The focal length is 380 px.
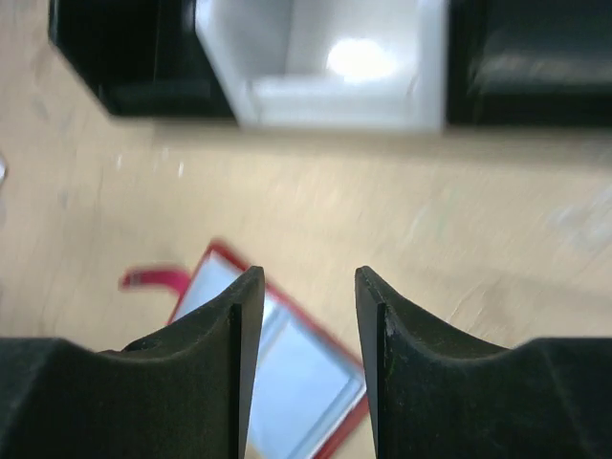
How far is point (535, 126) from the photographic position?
0.181 metres

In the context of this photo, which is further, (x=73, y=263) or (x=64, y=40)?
(x=73, y=263)

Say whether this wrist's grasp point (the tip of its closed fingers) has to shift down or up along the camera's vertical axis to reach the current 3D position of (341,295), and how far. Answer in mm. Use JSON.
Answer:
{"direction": "down", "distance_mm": 24}

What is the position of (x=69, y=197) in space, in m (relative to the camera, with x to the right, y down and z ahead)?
(-0.232, -0.035, 0.354)

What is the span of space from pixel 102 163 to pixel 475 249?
1.030 ft

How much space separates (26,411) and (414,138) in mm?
221

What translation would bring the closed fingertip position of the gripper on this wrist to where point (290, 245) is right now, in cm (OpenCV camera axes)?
(-1.4, -0.8, 11.0)

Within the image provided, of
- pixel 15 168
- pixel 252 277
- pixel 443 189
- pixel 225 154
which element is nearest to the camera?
pixel 252 277

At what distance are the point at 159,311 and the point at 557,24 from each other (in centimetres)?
33.0

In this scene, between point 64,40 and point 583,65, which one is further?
point 64,40

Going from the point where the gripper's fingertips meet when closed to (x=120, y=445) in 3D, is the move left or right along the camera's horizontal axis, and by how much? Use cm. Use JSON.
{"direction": "left", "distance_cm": 2.3}

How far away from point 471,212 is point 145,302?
0.266 meters

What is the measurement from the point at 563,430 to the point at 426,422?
0.108 ft

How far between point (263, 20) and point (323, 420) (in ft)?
0.842

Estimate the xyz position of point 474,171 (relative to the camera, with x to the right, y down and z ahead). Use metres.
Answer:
(0.091, -0.035, 0.210)

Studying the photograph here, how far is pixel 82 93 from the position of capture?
1.117 feet

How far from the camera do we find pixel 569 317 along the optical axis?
19.4 centimetres

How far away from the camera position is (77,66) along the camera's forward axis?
25.7 centimetres

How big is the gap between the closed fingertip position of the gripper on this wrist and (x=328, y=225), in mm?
101

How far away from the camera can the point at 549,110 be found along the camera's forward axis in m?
0.170

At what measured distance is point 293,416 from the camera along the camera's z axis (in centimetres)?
25.7

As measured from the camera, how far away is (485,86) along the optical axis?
0.542 ft

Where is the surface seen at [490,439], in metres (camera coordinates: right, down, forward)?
(0.022, 0.025, 0.045)

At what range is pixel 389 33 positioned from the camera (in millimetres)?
224

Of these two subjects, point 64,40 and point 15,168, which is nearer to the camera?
point 64,40

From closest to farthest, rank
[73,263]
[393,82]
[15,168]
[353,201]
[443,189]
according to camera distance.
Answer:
[393,82], [443,189], [353,201], [73,263], [15,168]

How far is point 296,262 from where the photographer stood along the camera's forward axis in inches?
10.16
